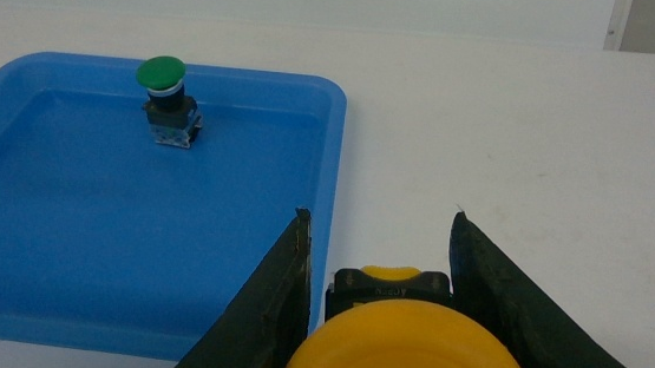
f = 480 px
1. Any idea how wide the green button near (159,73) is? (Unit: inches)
1.5 inches.
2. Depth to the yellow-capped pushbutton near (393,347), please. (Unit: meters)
0.065 meters.
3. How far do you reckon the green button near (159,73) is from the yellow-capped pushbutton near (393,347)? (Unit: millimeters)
350 millimeters.
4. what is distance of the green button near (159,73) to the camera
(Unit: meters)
0.374 meters.
